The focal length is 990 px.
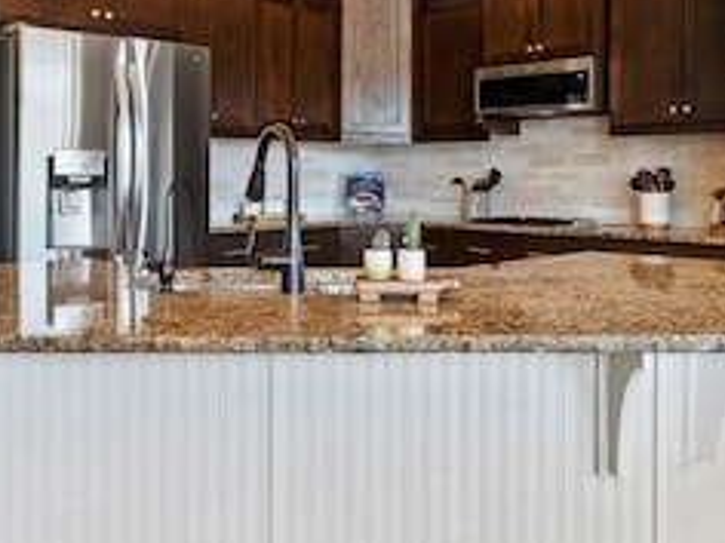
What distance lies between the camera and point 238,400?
188 centimetres

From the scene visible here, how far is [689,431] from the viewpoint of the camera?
6.41 ft

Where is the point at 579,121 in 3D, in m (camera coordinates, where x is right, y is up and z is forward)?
(1.16, 0.82, 5.25)

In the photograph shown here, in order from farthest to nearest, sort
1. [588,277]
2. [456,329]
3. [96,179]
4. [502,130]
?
[502,130], [96,179], [588,277], [456,329]

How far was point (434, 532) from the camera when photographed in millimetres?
1922

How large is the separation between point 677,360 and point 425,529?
0.58 metres

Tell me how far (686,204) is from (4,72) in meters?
3.21

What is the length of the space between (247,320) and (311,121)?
3783mm

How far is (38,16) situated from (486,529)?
3.00 m

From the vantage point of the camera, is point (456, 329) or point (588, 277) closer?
point (456, 329)

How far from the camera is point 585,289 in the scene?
218 cm

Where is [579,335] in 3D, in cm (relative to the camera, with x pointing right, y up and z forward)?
(35, -10, 161)

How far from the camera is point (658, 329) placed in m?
1.65

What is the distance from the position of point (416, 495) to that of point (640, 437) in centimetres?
43

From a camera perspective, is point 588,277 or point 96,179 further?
point 96,179

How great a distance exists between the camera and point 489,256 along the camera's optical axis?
5.14 meters

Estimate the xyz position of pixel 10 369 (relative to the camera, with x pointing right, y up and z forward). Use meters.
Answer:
(-0.65, -0.18, 1.85)

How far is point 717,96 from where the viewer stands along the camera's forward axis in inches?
173

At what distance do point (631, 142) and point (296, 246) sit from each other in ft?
10.9

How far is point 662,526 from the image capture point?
193cm

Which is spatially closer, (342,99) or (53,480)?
(53,480)

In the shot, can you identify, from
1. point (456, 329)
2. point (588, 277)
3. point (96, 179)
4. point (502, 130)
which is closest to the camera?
point (456, 329)

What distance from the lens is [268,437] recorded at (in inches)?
74.4
